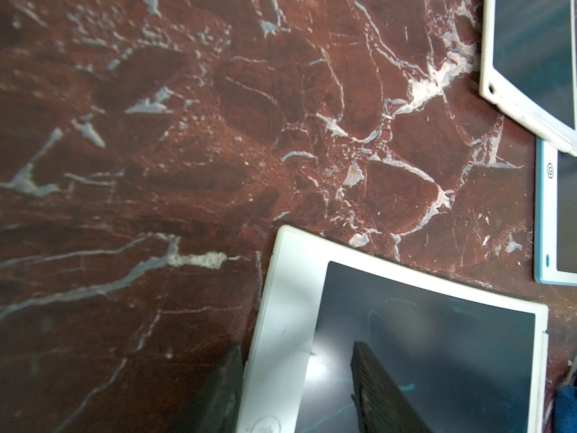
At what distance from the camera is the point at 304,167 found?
0.114 m

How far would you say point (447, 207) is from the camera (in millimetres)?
156

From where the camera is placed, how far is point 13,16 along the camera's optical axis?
7.6 centimetres

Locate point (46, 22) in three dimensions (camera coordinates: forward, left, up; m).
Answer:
(0.079, 0.076, 0.057)

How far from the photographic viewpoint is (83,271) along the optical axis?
0.081 metres

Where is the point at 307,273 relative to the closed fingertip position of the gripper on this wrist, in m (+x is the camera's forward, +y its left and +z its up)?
(0.015, -0.005, 0.026)

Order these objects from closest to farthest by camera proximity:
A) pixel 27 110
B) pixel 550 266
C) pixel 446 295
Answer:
1. pixel 27 110
2. pixel 446 295
3. pixel 550 266

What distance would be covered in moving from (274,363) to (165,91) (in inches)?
4.33

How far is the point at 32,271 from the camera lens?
0.250 feet

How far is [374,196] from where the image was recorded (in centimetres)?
13.1

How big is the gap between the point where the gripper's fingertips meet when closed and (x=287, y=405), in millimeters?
28

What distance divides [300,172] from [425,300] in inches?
4.13

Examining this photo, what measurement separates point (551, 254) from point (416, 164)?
0.573ft

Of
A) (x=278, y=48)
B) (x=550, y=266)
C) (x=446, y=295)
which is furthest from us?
(x=550, y=266)

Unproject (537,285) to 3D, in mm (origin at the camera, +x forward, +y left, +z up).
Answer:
(203, -217, -56)

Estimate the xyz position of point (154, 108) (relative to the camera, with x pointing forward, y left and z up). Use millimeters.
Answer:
(90, 49, 37)

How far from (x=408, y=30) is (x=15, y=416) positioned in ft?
0.768

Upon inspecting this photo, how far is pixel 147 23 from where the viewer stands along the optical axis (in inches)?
3.54

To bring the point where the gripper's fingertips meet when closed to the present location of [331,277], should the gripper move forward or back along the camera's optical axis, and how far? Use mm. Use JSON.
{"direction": "forward", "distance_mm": 21}

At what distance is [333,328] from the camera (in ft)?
0.379

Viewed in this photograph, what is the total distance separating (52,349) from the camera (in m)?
0.077

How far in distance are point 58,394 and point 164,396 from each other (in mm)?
30

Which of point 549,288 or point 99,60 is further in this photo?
point 549,288

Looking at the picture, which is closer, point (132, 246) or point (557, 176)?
point (132, 246)

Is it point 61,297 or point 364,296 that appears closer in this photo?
point 61,297

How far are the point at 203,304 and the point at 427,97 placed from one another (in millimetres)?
168

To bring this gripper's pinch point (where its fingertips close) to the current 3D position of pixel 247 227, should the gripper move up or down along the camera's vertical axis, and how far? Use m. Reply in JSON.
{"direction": "up", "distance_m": 0.046}
